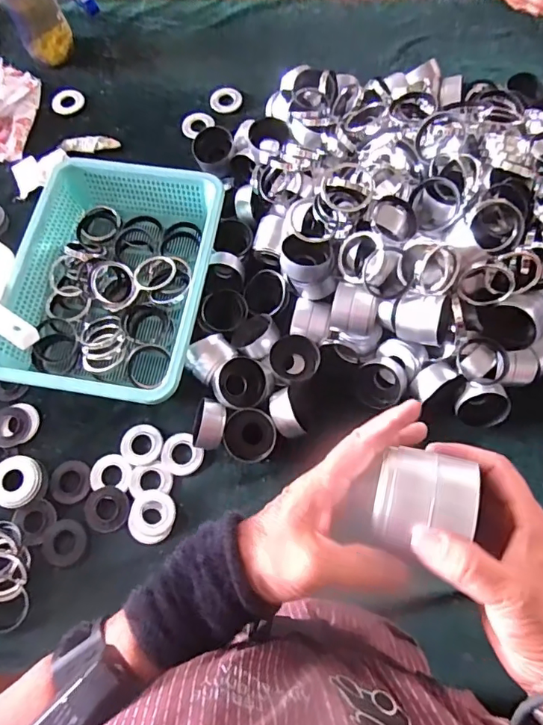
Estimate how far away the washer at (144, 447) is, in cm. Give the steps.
Edge pixels: (120, 445), (162, 445)
Real size: about 6.1 cm
Size in pixels = 162 - 120 = 42 px
Focal length: about 500 px
Distance = focal length * real size / size in pixels = 500 * 6.1 / 42 = 72.6 cm
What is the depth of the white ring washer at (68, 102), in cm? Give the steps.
Edge pixels: (51, 102), (85, 102)
Real size: about 6.6 cm
Size in pixels = 85 - 51 = 34 px
Distance = focal length * real size / size in pixels = 500 * 6.6 / 34 = 97.1 cm
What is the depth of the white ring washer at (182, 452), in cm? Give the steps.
Edge pixels: (160, 455), (204, 455)
Real size: about 6.3 cm
Size in pixels = 204 - 160 = 44 px
Distance = focal length * real size / size in pixels = 500 * 6.3 / 44 = 71.6 cm
